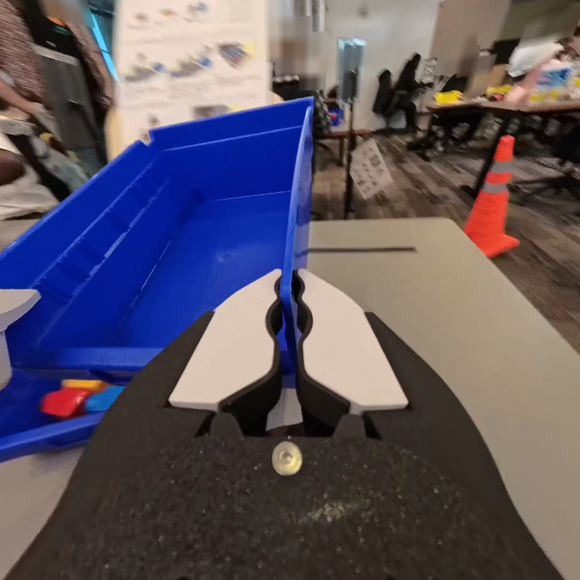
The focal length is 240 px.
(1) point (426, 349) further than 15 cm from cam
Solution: yep
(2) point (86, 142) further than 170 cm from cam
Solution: nope
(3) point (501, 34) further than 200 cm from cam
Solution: yep
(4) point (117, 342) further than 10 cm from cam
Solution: yep
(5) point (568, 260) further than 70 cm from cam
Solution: yep
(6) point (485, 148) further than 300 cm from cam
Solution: yep
